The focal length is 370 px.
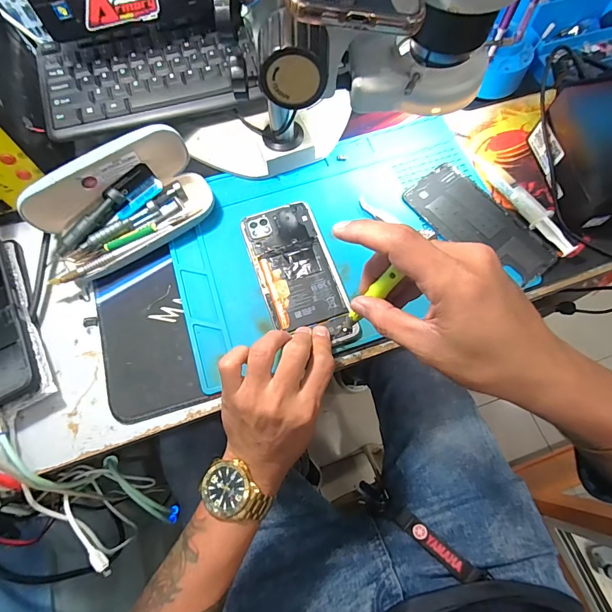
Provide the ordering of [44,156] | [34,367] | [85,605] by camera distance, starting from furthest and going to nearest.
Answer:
[85,605]
[44,156]
[34,367]

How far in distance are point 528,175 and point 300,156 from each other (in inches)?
9.95

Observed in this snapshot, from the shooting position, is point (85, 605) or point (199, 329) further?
point (85, 605)

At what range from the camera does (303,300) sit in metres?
0.354

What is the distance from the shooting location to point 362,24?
0.210m

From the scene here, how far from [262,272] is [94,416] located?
0.199 metres

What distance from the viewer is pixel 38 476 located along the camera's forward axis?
31.4 cm

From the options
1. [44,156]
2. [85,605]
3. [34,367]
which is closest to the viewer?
[34,367]

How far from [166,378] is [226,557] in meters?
0.155

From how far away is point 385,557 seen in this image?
41.9 cm

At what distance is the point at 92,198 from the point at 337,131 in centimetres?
27.3

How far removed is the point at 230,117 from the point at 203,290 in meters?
0.198

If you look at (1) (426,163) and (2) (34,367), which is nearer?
(2) (34,367)

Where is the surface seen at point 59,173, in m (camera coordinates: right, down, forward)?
(-0.216, -0.116, 0.325)

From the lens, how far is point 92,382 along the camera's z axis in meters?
0.341

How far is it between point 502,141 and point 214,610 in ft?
1.757

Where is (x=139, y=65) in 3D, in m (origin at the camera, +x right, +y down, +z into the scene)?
(-0.178, -0.256, 0.397)

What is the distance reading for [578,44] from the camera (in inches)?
17.32

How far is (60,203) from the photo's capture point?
1.170 ft

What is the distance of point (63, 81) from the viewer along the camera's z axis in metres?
0.388

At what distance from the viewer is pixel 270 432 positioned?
298 millimetres

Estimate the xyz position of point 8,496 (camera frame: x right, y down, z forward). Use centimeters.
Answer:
(-25.6, 16.3, 32.0)
